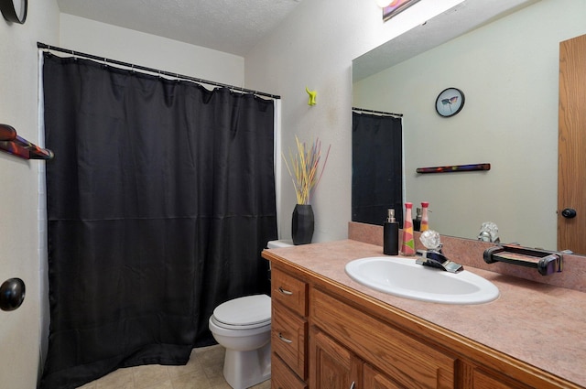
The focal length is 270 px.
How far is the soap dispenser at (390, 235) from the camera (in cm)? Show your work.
Edge pixels: (391, 208), (391, 255)
True span ≈ 21.1 cm
Span in pixels = 255 - 208 = 47 px
Depth = focal length * true span / span in pixels = 270 * 21.1 / 47 = 121.2 cm
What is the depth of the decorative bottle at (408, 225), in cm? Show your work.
Edge pixels: (408, 202), (408, 256)
True span ≈ 23.8 cm
Span in pixels = 256 - 202 = 54 px
Depth = focal length * true span / span in pixels = 270 * 23.8 / 54 = 119.0 cm
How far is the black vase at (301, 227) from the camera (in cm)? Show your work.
Edge pixels: (303, 204), (302, 245)
True span ≈ 26.7 cm
Span in pixels = sqrt((303 - 302)^2 + (245 - 204)^2) = 41 px
Depth = focal length * true span / span in pixels = 270 * 26.7 / 41 = 175.8 cm
